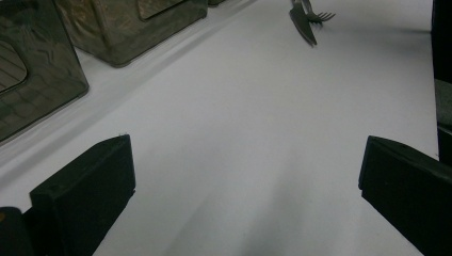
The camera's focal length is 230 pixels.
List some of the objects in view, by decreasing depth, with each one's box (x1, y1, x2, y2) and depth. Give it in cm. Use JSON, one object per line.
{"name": "metal knife", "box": [289, 2, 317, 46], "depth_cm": 31.5}
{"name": "metal fork", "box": [292, 0, 336, 23], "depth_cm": 31.0}
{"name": "clear plastic container", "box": [55, 0, 208, 67], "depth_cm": 19.0}
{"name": "clear plastic container", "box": [0, 0, 88, 142], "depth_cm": 15.1}

